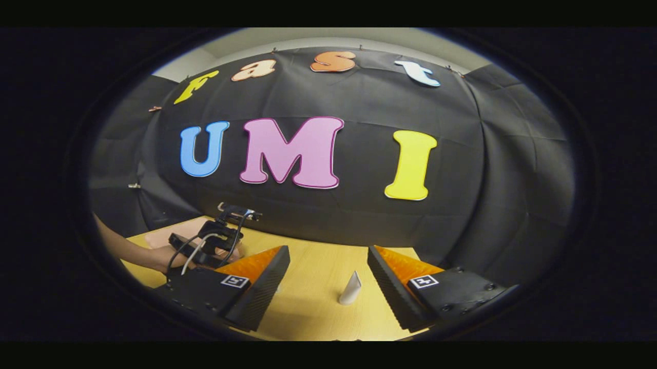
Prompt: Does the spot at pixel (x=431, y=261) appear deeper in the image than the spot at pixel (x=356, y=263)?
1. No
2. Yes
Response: 2.

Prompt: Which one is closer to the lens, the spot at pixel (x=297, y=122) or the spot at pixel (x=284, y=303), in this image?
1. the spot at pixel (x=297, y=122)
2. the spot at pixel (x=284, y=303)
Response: 2.

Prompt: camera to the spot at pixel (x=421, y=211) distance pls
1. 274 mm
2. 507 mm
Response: 2.

